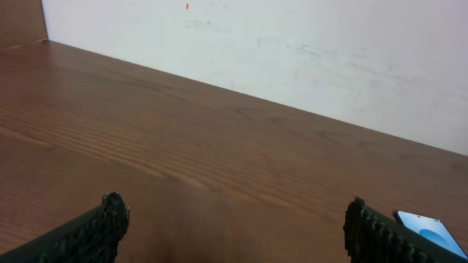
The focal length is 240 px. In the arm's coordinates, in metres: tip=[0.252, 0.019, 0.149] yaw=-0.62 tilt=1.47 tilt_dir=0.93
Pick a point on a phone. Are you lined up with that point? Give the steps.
Phone: pixel (428, 226)
Going straight down, the gripper lands: below the image
Offset right in the image ~ 0.332 m
Offset up in the image ~ 0.162 m
Image right, in the arm's axes = (cos(yaw), sin(yaw)) = (cos(-0.62), sin(-0.62)) = (0.814, -0.581)
Image up, in the arm's axes = (-sin(yaw), cos(yaw)) = (0.581, 0.814)
Move = offset right * image right + offset up * image up = 0.332 * (0.814, -0.581) + 0.162 * (0.581, 0.814) = (0.364, -0.061) m
Target = tip + move = (0.252, 0.019) + (0.364, -0.061) = (0.616, -0.042) m
Length of the move = sqrt(0.364**2 + (-0.061)**2) = 0.369 m
Lined up (within 0.02 m)? 0.369 >= 0.02, so no
